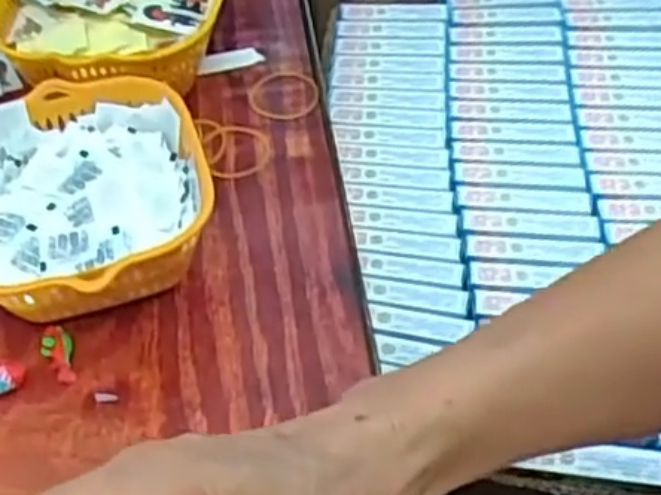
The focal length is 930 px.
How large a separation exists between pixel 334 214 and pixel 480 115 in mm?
244

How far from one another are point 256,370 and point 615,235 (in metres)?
0.30

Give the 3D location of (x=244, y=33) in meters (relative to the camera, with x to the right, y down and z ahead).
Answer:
(-0.059, -0.148, 0.641)

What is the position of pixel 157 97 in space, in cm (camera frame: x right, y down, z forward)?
(-9.7, -8.4, 51.1)

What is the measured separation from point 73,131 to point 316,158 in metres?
0.14

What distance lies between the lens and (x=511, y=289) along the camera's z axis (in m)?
0.62

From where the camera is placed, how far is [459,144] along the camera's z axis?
70.4 centimetres

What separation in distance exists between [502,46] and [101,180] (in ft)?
1.33

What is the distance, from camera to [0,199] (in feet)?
1.61

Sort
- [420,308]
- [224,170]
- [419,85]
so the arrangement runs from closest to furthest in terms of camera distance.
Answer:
1. [224,170]
2. [420,308]
3. [419,85]

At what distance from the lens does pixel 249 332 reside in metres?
0.48

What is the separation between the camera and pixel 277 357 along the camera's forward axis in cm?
47.1

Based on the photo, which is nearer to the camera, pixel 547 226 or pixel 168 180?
pixel 168 180

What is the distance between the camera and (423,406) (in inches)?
11.91

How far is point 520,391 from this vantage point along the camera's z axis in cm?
30.9

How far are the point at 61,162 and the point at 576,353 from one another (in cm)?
31.1

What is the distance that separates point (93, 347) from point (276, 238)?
0.396 ft

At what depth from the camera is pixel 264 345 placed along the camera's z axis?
0.47 metres

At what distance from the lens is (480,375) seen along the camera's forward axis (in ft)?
1.02

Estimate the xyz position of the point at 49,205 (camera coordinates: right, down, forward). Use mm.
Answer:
(-152, -23, 493)

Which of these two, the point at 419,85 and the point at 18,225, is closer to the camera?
the point at 18,225

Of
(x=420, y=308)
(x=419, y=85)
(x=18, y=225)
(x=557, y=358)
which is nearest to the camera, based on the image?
(x=557, y=358)
